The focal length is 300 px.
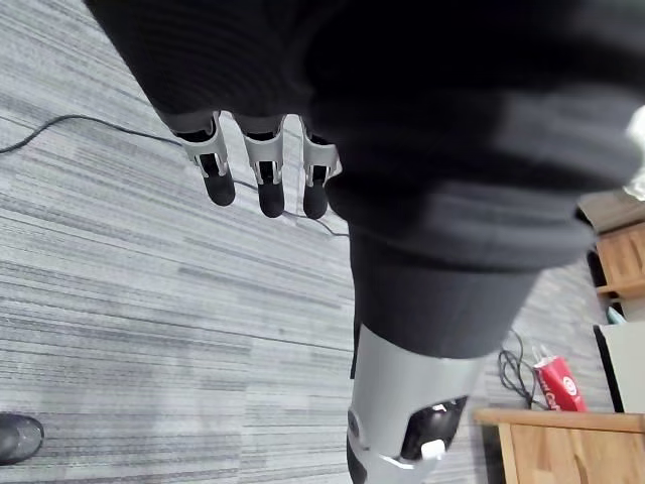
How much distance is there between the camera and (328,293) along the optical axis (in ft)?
2.67

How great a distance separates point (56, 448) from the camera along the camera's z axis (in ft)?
1.45

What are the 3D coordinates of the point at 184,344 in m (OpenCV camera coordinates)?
(-0.276, 0.176, 0.578)

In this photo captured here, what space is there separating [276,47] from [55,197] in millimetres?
669

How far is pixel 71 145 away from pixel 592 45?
763 millimetres

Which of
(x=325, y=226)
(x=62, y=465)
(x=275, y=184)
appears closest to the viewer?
(x=275, y=184)

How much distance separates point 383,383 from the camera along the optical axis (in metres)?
0.07

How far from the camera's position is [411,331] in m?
0.07

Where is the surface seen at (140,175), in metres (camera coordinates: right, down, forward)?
(-0.390, -0.156, 0.626)

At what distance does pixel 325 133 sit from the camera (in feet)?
0.21

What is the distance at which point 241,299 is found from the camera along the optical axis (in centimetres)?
66.8

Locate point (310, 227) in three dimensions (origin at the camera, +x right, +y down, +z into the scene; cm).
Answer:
(-5.4, -6.8, 85.3)

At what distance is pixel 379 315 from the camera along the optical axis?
6.9 centimetres

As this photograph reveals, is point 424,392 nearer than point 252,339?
Yes

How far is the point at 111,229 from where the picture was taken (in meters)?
0.56

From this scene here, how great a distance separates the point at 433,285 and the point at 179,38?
2.91 inches

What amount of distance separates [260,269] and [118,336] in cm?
29.8

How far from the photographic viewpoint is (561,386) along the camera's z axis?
4.387 ft

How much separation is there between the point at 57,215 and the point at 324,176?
0.60 meters

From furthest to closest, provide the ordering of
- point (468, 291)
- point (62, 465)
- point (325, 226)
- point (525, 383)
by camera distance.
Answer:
point (525, 383), point (325, 226), point (62, 465), point (468, 291)

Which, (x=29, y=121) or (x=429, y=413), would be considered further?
(x=29, y=121)

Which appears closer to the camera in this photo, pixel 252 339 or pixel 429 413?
pixel 429 413

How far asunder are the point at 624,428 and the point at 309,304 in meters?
0.86
